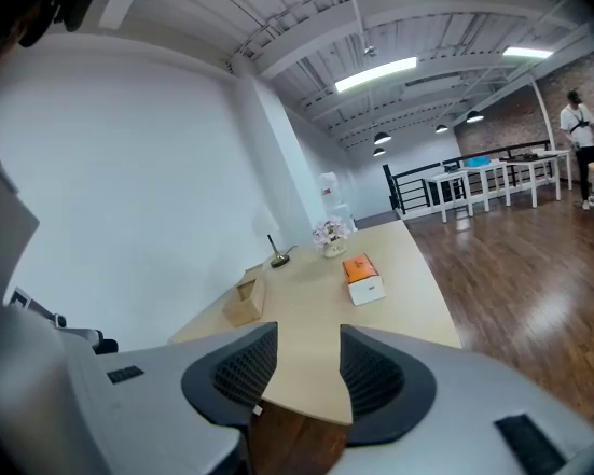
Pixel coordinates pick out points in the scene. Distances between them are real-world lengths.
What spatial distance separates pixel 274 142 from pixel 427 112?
567.7 centimetres

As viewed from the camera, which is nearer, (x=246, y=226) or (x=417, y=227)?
(x=246, y=226)

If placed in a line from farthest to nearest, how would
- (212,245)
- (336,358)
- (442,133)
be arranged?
(442,133) → (212,245) → (336,358)

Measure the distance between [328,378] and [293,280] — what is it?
0.488 metres

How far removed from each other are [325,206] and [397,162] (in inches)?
165.48

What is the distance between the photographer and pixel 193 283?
77.2 cm

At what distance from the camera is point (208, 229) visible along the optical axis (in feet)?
3.049

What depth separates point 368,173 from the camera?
16.306ft

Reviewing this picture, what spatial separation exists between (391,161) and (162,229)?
5899 mm

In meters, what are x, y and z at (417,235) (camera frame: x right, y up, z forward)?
(1.911, 0.051, 2.208)

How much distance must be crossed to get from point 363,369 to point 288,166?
1.559 m

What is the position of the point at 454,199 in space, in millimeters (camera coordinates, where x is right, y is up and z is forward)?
(3081, 788, 2383)

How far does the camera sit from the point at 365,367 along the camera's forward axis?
0.071 metres

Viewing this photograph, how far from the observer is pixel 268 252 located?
133.4cm

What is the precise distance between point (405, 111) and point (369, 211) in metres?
3.278

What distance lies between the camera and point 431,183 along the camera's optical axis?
8.522ft

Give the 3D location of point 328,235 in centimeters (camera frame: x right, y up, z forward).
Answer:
(14.0, 1.0, 72.3)

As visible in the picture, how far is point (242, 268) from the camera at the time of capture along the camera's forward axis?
1.070 m

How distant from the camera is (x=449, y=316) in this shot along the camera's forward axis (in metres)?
0.234

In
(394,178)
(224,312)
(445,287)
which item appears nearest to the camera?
(224,312)

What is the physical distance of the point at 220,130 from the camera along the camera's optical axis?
1157mm

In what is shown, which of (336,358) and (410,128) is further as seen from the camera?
(410,128)

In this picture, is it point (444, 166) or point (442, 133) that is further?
point (442, 133)
